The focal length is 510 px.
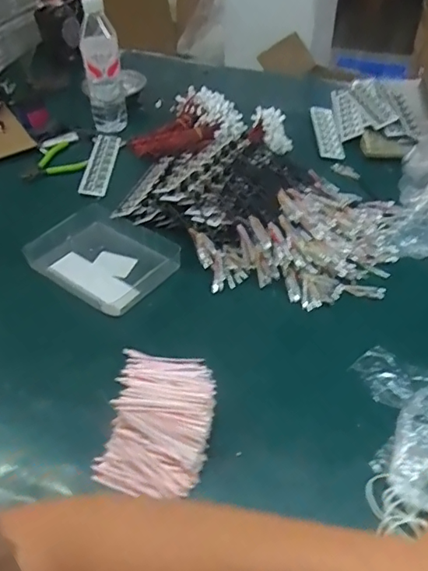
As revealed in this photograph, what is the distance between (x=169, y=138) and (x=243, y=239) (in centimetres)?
31.8

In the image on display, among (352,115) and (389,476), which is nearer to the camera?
(389,476)

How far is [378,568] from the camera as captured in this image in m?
0.289

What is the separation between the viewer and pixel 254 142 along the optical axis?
78.9cm

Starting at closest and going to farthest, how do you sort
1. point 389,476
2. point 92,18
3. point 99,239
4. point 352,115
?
point 389,476 < point 99,239 < point 92,18 < point 352,115

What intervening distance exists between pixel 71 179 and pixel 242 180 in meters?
0.317

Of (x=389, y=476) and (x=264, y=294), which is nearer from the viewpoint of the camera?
(x=389, y=476)

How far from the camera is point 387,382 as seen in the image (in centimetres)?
57.3

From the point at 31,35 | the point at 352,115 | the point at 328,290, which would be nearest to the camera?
the point at 328,290

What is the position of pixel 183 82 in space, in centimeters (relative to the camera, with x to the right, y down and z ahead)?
(-6.0, -39.7, 101.9)

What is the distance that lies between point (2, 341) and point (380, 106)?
0.799m

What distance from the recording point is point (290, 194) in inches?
28.48

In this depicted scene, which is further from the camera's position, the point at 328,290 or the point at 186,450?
the point at 328,290

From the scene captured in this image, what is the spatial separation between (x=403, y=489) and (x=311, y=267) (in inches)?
11.85

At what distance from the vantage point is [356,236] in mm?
718

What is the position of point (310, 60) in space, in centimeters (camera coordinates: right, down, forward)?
(36.7, -85.6, 197.6)

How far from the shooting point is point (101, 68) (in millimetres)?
882

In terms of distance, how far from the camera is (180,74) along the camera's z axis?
103.2cm

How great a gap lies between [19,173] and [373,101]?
65.7cm

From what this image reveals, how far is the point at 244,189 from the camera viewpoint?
73.6 cm

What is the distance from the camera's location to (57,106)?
100.6cm

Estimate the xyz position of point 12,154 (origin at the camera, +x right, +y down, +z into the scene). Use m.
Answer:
(-0.364, -0.236, 0.939)

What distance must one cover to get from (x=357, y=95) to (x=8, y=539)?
97.8 centimetres
